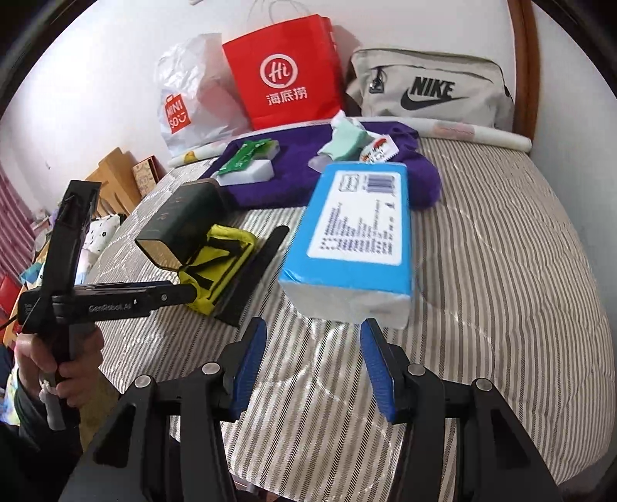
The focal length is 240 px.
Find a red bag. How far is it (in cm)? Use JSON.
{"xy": [285, 66], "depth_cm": 37.3}
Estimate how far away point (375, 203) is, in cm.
18.4
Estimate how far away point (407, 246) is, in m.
0.153
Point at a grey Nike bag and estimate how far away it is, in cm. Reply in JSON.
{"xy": [395, 82], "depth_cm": 34.0}
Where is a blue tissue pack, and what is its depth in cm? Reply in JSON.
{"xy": [348, 262], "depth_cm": 15.3}
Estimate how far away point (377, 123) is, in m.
0.363
